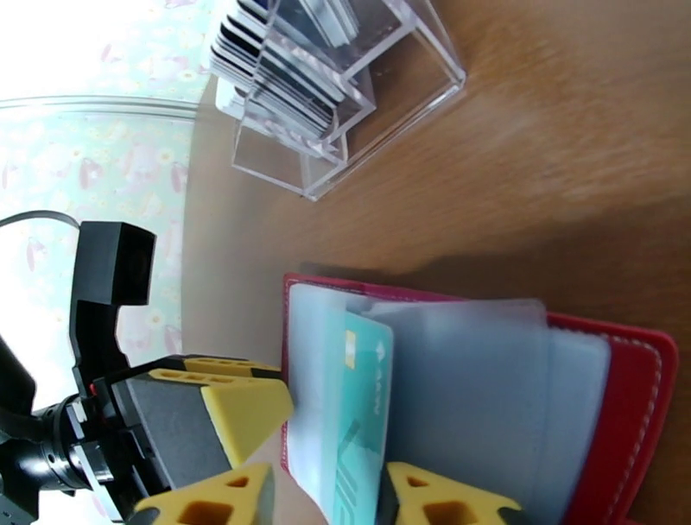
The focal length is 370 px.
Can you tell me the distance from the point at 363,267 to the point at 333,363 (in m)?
0.038

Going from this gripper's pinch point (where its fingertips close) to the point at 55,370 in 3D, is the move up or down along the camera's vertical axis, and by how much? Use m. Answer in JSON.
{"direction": "down", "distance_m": 0.104}

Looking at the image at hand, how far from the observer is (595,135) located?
2.39 inches

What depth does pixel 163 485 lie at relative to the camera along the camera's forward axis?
5.03 inches

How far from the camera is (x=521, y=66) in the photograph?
75 millimetres

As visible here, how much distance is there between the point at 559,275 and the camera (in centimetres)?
7.2

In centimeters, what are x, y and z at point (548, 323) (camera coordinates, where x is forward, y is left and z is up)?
(7.1, -4.6, -0.8)

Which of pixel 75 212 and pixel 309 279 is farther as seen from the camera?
pixel 75 212

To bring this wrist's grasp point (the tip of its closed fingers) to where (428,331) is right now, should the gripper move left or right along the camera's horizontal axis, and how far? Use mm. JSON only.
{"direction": "right", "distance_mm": 22}

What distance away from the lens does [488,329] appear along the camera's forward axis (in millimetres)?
81

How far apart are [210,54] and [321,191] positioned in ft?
0.297

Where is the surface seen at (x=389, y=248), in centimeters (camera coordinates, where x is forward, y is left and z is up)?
(12.5, -1.7, 1.3)

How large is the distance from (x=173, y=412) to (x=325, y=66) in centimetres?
13.3

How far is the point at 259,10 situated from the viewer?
0.070 m

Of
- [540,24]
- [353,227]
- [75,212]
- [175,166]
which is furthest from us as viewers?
[175,166]

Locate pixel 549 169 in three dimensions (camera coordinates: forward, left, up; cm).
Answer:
(7.3, -5.0, 2.8)

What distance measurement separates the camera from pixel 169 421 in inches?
4.94

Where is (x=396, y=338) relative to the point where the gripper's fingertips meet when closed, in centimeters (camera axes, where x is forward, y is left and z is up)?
(1.5, -1.4, 3.4)

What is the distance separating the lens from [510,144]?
0.082 meters

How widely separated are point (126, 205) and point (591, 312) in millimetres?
702

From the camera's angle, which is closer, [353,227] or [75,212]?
[353,227]

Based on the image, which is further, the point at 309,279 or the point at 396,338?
the point at 309,279

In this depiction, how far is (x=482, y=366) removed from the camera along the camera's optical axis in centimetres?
8.1

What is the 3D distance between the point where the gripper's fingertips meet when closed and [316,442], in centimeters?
4.8

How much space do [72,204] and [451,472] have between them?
2.339ft

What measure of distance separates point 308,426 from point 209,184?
0.340 meters

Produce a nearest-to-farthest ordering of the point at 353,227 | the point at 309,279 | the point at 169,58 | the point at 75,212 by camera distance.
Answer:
the point at 353,227 < the point at 309,279 < the point at 169,58 < the point at 75,212
